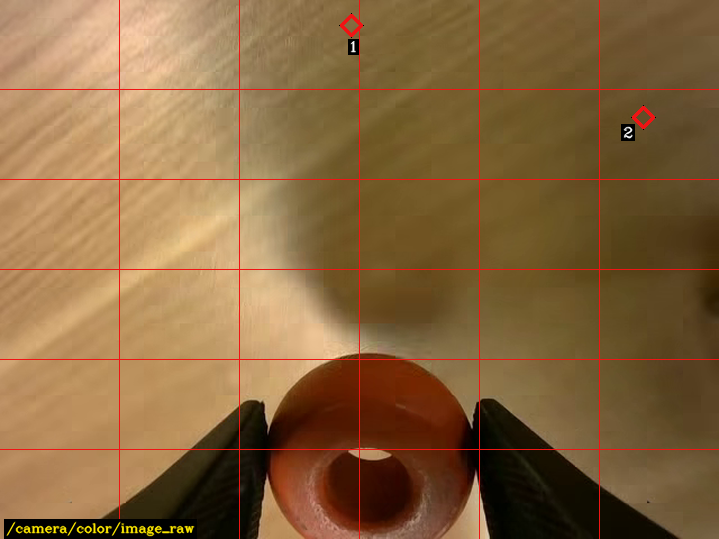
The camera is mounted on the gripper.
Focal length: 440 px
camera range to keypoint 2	11 centimetres
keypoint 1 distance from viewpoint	10 centimetres
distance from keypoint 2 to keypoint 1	8 centimetres
